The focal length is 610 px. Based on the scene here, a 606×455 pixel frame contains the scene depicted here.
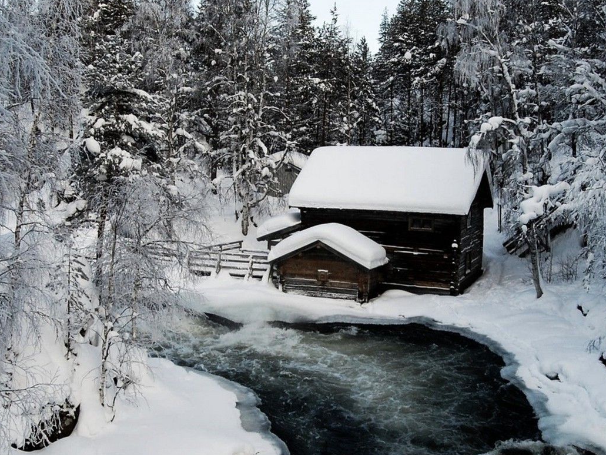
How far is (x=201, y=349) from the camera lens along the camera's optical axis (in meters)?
18.4

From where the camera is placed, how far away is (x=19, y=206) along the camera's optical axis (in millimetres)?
9718

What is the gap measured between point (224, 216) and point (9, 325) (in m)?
27.3

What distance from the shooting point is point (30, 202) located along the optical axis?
1055cm

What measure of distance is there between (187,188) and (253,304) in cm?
1025

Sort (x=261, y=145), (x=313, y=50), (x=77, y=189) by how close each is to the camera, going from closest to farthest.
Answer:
(x=77, y=189), (x=261, y=145), (x=313, y=50)

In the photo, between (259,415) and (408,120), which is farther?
(408,120)

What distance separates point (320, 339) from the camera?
19549 mm

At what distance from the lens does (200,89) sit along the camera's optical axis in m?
32.9

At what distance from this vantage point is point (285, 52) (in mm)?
33287

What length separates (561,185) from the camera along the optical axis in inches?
753

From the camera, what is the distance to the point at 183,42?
3426cm

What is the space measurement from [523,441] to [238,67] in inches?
964

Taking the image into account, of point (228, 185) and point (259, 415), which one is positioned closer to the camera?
point (259, 415)

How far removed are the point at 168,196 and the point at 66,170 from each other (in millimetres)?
2159

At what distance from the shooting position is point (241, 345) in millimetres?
18882

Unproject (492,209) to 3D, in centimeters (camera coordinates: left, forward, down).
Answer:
(-1298, 4080, -120)

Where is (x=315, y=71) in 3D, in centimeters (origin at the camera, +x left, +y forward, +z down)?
(-89, 4066, -1023)

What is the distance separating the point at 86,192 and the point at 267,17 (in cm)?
1923

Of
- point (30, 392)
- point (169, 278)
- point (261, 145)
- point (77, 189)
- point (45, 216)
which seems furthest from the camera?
point (261, 145)

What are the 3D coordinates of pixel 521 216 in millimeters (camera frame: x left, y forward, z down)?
(-6940, 18814, -335)

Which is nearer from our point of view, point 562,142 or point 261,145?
point 562,142

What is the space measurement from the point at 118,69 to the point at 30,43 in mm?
8462
